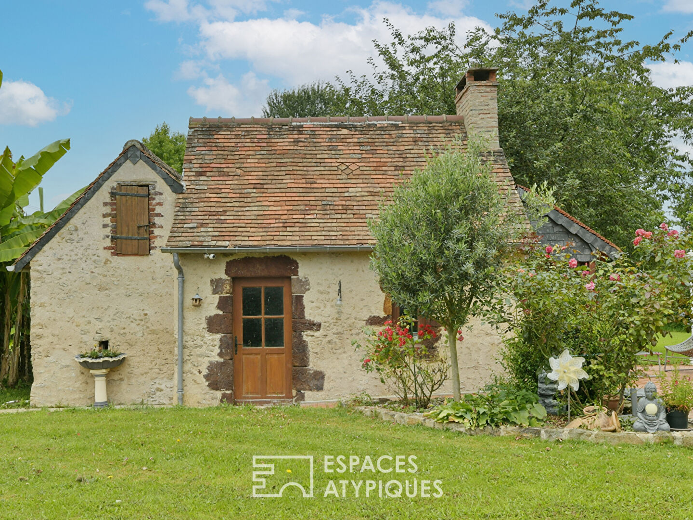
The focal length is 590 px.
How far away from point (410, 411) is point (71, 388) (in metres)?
5.92

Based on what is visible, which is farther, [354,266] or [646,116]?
[646,116]

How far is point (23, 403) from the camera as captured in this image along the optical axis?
10.3 meters

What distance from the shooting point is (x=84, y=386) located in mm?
10215

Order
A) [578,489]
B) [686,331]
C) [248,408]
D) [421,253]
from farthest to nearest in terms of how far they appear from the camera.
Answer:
[686,331]
[248,408]
[421,253]
[578,489]

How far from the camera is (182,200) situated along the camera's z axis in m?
10.7

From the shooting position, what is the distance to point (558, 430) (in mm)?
7228

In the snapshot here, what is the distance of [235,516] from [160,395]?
5864 millimetres

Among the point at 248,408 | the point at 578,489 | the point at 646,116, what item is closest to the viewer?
the point at 578,489

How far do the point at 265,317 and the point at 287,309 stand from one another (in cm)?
41

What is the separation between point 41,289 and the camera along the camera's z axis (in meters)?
10.2

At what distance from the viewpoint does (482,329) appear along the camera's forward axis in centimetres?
1030

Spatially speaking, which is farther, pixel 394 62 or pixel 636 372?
pixel 394 62

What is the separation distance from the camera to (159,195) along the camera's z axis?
10626mm

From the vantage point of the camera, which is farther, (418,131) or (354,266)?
(418,131)

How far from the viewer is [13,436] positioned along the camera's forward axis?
7667mm

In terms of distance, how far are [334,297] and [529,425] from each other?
4.02 meters

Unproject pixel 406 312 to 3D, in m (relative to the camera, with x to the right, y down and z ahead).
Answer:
(0.85, 0.74, 8.28)

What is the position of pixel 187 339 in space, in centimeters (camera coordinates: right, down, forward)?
(-277, 139, 1023)

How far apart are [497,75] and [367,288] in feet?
38.4

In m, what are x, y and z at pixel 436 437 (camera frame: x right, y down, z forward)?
(1.14, 2.24, 7.38)

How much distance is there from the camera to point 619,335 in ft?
25.1

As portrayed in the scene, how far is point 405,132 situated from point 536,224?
15.8 feet
